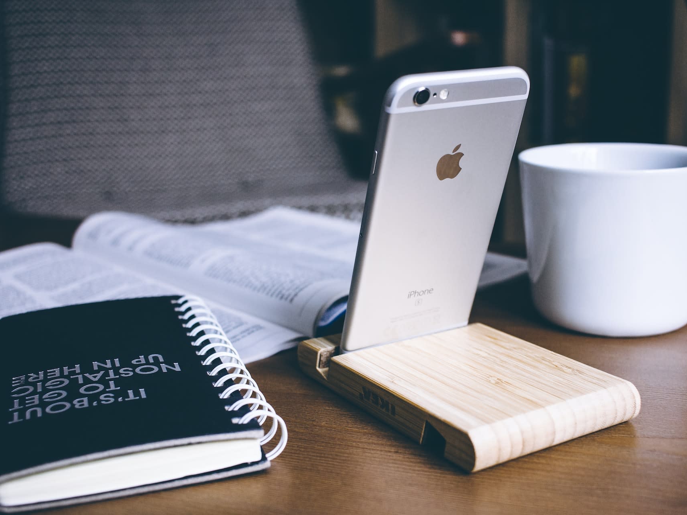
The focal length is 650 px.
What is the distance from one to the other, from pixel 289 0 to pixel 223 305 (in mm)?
1314

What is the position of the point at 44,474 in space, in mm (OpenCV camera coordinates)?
(-124, 90, 272)

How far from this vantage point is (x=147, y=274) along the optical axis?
2.17 feet

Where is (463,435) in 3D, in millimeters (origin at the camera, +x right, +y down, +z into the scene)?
(54, 81, 293)

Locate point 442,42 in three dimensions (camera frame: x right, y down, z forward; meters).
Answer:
(0.19, -0.41, 1.22)

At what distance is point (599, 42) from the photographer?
1533 millimetres

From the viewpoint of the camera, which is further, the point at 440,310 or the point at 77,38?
the point at 77,38

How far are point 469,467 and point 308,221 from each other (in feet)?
1.84

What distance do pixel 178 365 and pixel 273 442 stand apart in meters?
0.07

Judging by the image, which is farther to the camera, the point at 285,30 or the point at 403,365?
the point at 285,30

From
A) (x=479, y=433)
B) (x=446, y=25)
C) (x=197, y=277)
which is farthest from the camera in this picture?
(x=446, y=25)

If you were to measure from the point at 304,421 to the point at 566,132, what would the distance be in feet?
4.79

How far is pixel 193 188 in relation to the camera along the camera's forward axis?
5.06 ft

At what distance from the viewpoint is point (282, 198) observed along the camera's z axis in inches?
50.7

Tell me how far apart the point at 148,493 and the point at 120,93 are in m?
1.36

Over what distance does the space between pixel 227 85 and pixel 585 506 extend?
1.45 m

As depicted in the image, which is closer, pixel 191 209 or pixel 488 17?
pixel 191 209

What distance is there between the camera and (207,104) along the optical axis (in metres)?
1.56

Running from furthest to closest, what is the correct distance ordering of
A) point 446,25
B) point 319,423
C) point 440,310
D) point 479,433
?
point 446,25 > point 440,310 > point 319,423 > point 479,433

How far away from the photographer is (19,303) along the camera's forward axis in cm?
56

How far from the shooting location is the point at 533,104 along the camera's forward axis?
5.46ft

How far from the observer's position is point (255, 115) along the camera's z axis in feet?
5.23

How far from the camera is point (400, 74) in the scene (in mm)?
1381
